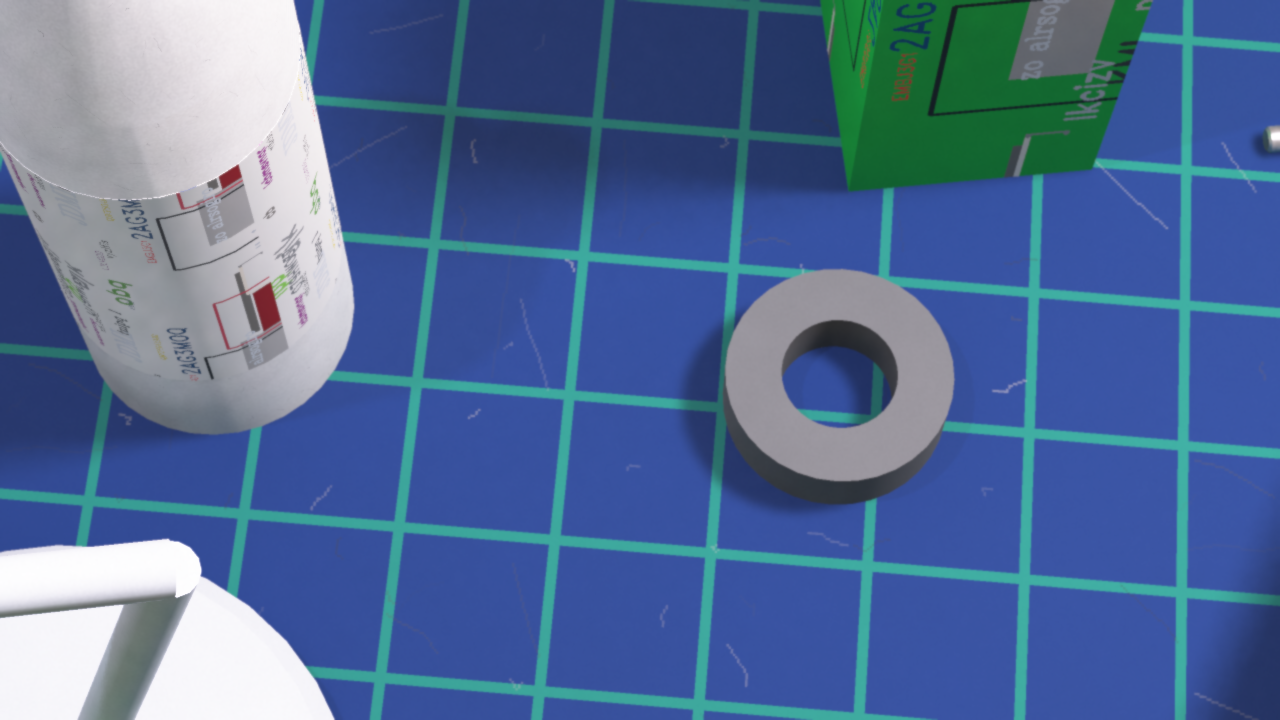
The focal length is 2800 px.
[request] how far is it the surface at <1009, 37> to the surface at <79, 21>
Measure in centimeters.
[reply] approximately 25.9 cm
[request] how far is it the surface at <67, 25> to the surface at <380, 279>
Measure in centimeters.
[reply] approximately 22.0 cm
[request] how far is it the surface at <909, 71> to the surface at <1271, 306>
Measure in centimeters.
[reply] approximately 13.5 cm
